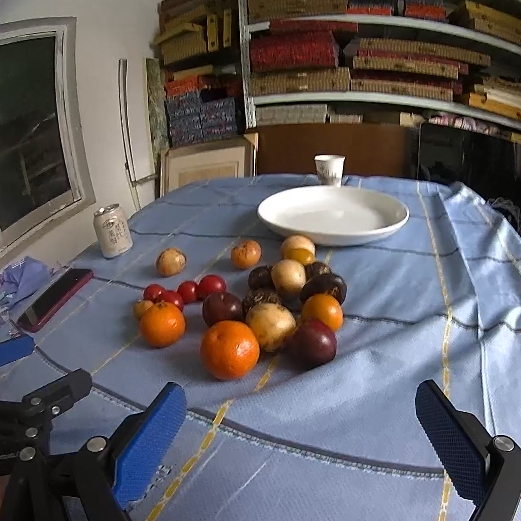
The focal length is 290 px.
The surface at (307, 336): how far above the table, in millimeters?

20 mm

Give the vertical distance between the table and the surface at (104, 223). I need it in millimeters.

40 mm

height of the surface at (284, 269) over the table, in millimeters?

25 mm

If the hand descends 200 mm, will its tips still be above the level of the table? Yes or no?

No

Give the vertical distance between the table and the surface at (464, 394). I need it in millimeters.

0 mm

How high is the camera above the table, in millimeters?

176 mm

